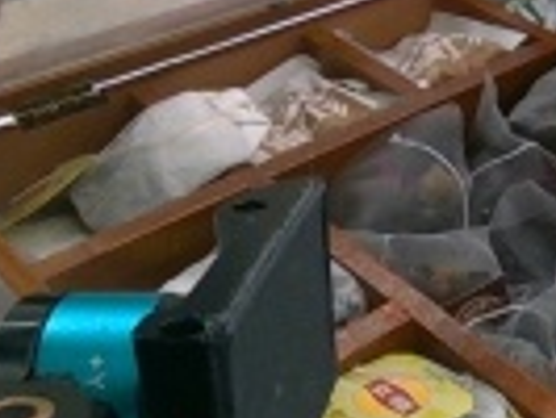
how far away is the point at (x=10, y=244) from the camera in this shot
0.261 m.
Estimate depth: the yellow-labelled white tea sachet at pixel (x=390, y=411).
Depth: 0.185 m.
The point at (x=382, y=202) is how far from the camera?
Looks like 0.243 m.
Between the yellow-labelled white tea sachet at pixel (x=390, y=411) and the point at (x=43, y=328), how far is it?
My estimate is 0.107 m.
Need to know if the point at (x=22, y=227) is further from the camera than the point at (x=43, y=328). Reply YES or NO.
YES
So how far away from us is the point at (x=520, y=252) in this picture?
Approximately 0.255 m.
What's the range from the camera to the point at (x=223, y=77)?
Close to 0.305 m.
If I'm looking through this camera, how far away is the point at (x=478, y=22)?
It's 0.329 m away.
